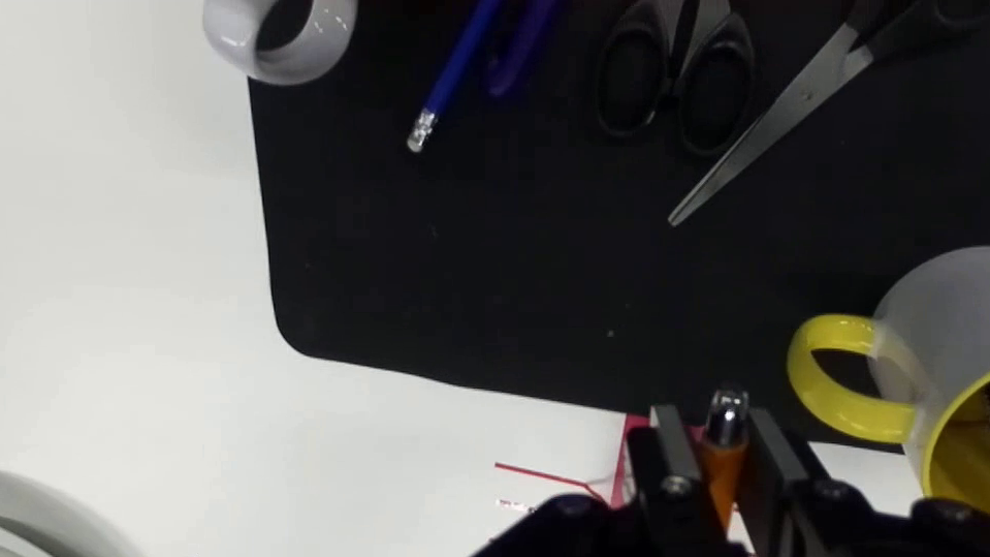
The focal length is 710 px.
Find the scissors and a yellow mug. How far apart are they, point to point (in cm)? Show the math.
Scissors: at (705, 79), depth: about 27.1 cm
Yellow mug: at (981, 316), depth: about 23.8 cm
Offset in the image plane: about 12.8 cm
Depth offset = 27.1 - 23.8 = 3.3 cm
Distance = sqrt(offset in the image plane^2 + depth offset^2) = sqrt(12.8^2 + 3.3^2) = 13.2 cm
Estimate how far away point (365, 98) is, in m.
0.300
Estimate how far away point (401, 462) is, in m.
0.390
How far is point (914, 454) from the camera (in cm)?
23.1
